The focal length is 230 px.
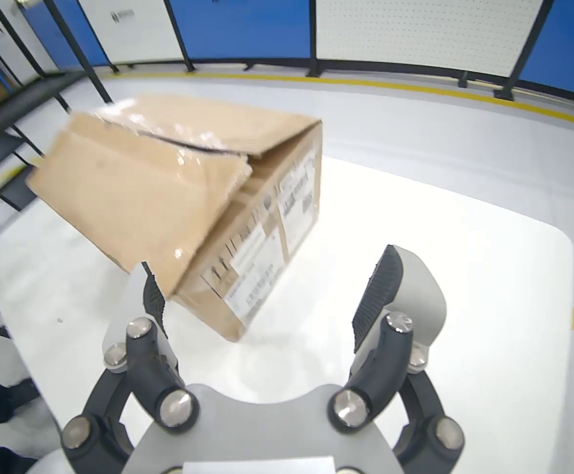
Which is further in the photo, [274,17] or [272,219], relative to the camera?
[274,17]

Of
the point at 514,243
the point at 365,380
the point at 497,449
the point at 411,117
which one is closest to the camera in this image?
the point at 365,380

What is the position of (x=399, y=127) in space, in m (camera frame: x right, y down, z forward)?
(0.701, -0.680, 1.474)

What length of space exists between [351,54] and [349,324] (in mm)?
2409

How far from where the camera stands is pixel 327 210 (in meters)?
0.391

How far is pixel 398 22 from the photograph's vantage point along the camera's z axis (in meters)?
1.671

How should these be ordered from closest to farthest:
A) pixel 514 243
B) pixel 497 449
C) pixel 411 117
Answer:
pixel 497 449, pixel 514 243, pixel 411 117

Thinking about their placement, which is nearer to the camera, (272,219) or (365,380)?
(365,380)

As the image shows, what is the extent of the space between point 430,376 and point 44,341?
513 millimetres

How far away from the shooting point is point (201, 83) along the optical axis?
2.130m

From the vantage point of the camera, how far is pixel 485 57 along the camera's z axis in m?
1.602

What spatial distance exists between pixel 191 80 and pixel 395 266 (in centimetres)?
279.1

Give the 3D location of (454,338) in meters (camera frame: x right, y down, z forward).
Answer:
(0.188, 0.115, 0.263)

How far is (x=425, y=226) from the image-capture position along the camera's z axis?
0.352m

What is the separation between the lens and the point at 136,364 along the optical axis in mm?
64

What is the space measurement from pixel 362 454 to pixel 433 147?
5.319 feet

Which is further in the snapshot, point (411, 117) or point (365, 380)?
point (411, 117)

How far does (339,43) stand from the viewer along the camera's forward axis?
192.8 cm

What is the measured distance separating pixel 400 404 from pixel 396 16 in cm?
239.1

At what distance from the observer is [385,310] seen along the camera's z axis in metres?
0.077

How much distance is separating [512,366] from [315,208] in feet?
0.950

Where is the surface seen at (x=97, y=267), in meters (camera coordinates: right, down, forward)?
(-0.320, 0.053, 0.368)

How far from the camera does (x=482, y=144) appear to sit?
132.8cm
